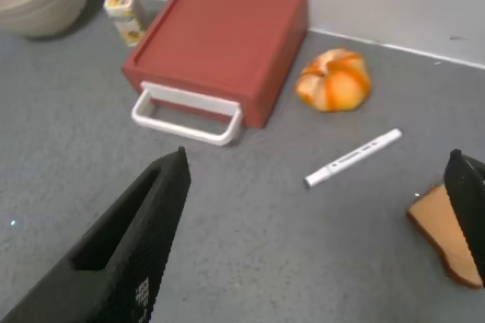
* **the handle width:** 61mm.
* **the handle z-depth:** 490mm.
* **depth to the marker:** 458mm.
